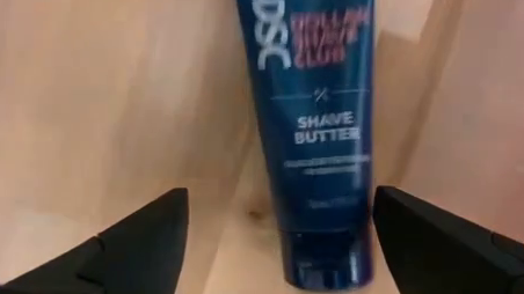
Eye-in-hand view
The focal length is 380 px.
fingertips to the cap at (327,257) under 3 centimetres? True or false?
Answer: true
